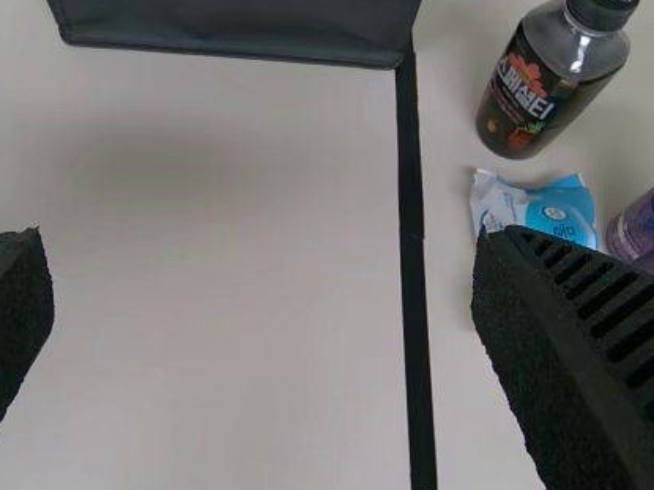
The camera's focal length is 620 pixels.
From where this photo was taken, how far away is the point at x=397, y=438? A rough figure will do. around 42 cm
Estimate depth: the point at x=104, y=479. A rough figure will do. around 40 cm
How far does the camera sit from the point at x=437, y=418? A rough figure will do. around 43 cm
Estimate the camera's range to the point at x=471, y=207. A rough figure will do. around 48 cm
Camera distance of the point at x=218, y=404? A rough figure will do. around 42 cm
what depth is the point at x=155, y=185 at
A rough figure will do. around 47 cm
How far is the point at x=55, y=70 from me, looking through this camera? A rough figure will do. around 50 cm
